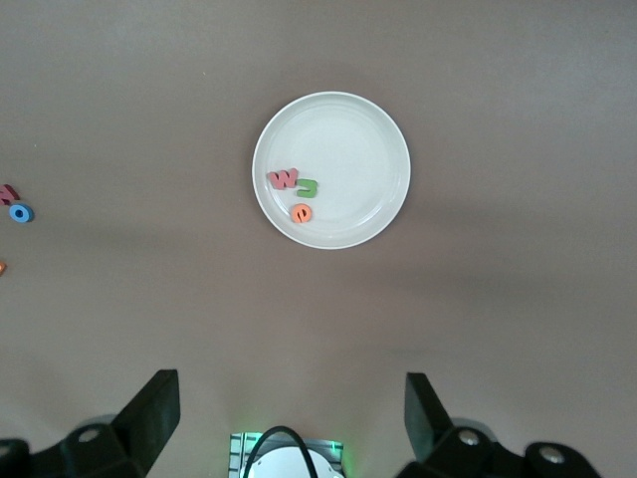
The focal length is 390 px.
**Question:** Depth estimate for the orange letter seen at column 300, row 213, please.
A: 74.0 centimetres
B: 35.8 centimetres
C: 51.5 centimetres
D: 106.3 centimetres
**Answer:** C

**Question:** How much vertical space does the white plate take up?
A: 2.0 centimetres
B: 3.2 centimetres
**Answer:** A

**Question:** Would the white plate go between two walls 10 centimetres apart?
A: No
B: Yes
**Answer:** A

